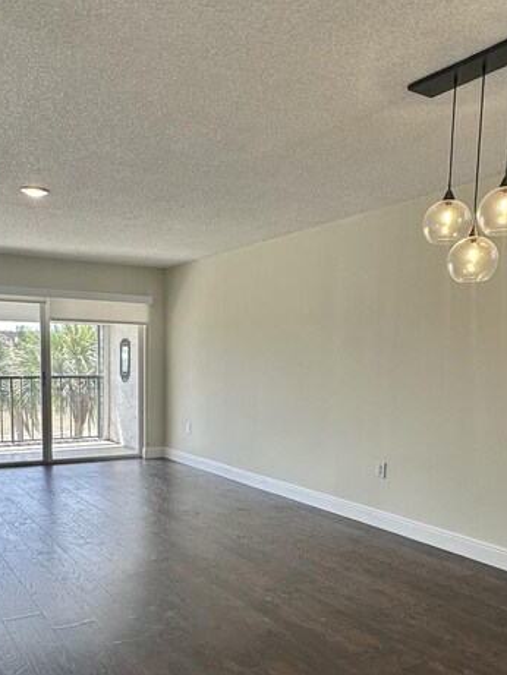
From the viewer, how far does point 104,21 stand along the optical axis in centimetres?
225

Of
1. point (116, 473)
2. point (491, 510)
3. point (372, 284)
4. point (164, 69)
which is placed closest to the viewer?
point (164, 69)

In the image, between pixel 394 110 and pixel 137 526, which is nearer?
pixel 394 110

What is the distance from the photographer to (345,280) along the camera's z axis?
5151mm

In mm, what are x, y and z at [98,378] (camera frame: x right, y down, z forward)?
(-2220, 612, 8515)

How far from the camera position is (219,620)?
2.86 m

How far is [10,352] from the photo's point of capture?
24.5ft

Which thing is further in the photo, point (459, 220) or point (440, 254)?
point (440, 254)

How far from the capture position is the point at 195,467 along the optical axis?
7030 millimetres

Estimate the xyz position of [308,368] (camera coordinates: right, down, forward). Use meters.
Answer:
(0.49, 0.30, 5.49)

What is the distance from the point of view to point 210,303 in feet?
22.8

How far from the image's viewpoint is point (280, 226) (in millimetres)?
5464

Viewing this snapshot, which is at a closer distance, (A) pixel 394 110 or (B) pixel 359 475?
(A) pixel 394 110

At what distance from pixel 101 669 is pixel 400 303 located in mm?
3317

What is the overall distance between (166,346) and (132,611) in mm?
5108

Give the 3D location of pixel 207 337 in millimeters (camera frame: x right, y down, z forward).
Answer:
(-540, 32, 6986)

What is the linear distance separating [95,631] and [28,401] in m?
5.60

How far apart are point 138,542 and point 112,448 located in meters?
4.27

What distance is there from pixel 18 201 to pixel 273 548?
3.19 meters

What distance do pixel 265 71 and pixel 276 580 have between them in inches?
104

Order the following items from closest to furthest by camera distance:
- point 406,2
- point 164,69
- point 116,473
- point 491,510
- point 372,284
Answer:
point 406,2, point 164,69, point 491,510, point 372,284, point 116,473

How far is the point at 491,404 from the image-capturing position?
156 inches

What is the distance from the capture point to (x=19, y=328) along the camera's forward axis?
7.41 meters
